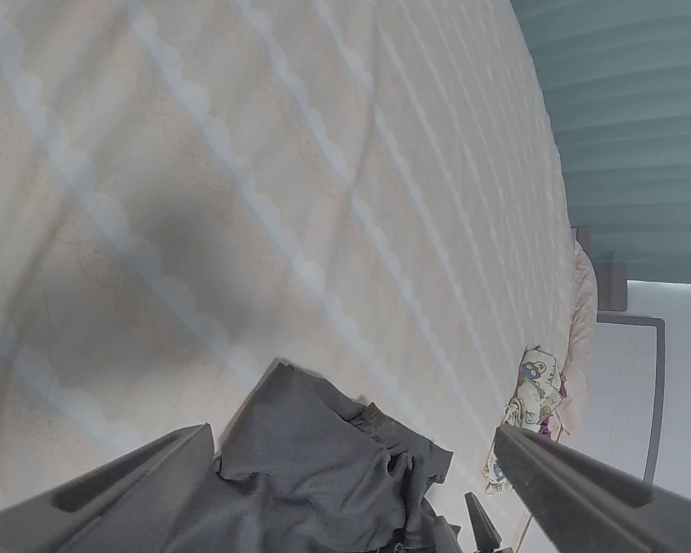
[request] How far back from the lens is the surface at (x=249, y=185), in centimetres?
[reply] 18.5cm
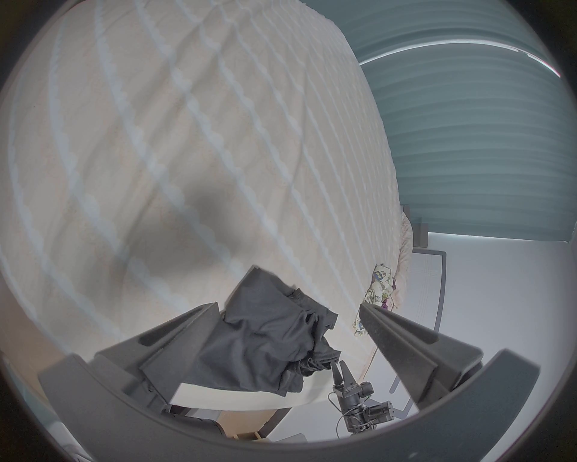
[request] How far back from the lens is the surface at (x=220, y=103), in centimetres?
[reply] 15.6cm
